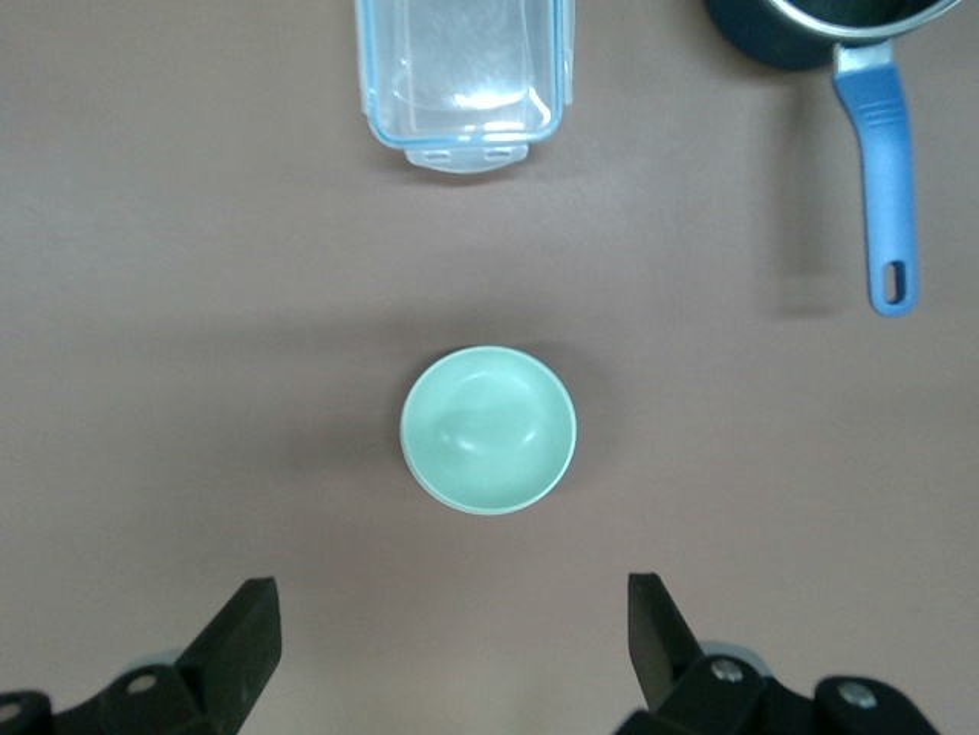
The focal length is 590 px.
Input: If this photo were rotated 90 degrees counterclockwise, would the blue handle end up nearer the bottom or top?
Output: Top
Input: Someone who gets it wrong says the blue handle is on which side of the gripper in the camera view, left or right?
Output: Left
